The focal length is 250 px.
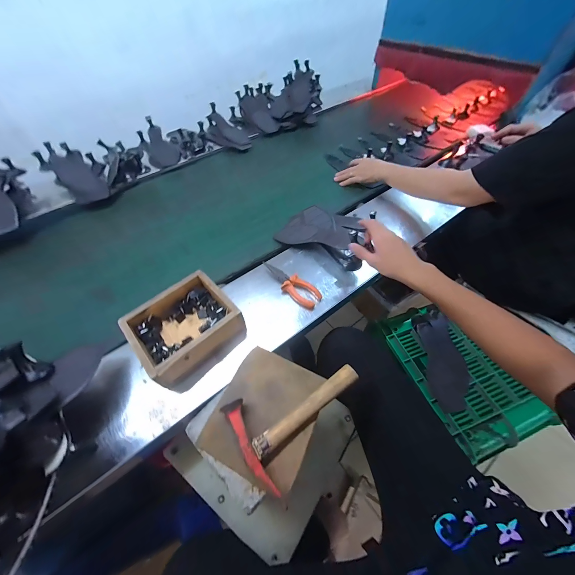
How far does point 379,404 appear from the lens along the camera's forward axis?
1.622 ft

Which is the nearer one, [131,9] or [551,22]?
[551,22]

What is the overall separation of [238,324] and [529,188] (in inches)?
29.10

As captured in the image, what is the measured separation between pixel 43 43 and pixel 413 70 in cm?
172.5

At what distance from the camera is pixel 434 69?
1.021 meters

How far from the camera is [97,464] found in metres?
0.417

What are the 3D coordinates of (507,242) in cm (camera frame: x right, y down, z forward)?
(58.8, -12.0, 66.7)

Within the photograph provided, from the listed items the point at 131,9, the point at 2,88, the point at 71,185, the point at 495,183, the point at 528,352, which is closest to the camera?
the point at 528,352

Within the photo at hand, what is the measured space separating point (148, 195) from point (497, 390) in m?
1.153

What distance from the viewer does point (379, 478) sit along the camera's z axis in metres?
0.471

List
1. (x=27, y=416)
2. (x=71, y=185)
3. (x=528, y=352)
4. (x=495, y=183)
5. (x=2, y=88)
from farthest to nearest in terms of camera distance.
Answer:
1. (x=2, y=88)
2. (x=71, y=185)
3. (x=495, y=183)
4. (x=528, y=352)
5. (x=27, y=416)

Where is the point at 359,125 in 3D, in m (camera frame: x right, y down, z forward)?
(0.305, -0.684, 1.058)

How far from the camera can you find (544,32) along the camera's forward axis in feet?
2.625

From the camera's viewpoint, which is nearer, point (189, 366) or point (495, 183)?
point (189, 366)

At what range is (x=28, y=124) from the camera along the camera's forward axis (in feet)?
4.009

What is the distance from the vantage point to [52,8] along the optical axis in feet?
3.842

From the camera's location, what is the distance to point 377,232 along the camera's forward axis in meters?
0.481

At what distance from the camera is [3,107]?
3.754 ft

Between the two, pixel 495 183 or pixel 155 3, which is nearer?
pixel 495 183

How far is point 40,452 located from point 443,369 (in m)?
0.810

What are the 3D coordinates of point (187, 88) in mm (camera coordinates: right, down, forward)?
(-673, -1348, 1691)

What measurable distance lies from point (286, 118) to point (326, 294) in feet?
2.871

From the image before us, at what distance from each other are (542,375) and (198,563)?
0.547 metres
